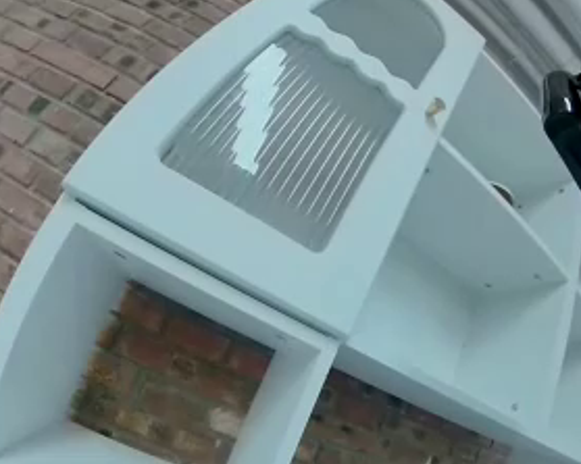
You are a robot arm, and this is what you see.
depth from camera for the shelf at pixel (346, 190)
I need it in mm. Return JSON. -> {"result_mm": 353}
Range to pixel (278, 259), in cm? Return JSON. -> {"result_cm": 30.2}
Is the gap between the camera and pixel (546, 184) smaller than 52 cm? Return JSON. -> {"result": false}
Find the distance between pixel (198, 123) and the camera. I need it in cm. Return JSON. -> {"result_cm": 33.9}
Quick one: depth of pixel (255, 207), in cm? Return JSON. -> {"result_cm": 32.2}
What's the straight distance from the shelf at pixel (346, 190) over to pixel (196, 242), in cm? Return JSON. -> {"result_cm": 16.4}
